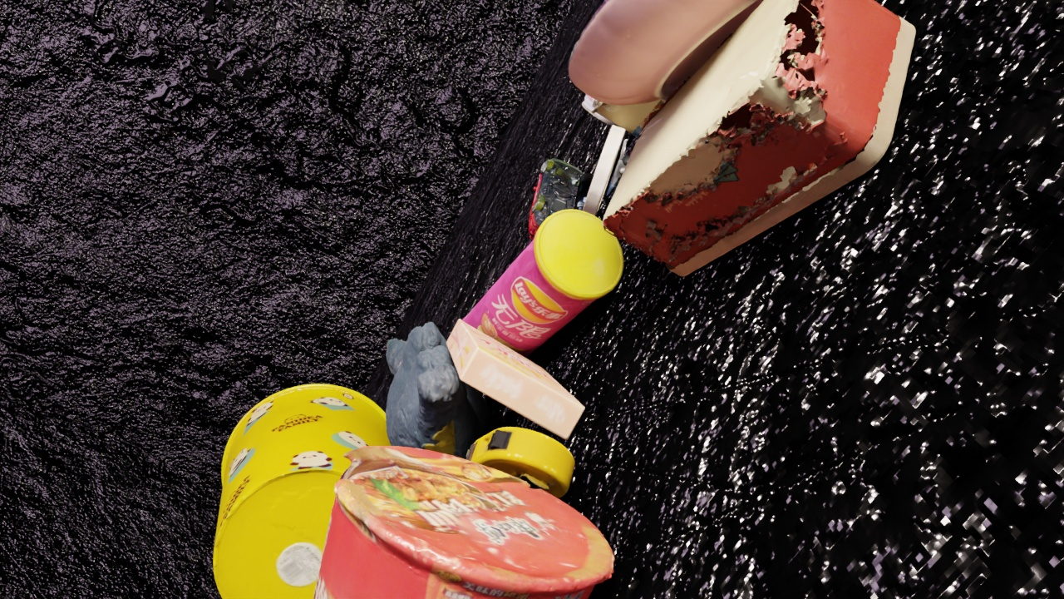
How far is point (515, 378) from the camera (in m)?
0.551
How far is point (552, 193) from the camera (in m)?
0.797
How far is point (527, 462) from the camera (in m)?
0.443
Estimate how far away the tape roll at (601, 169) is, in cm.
70.7
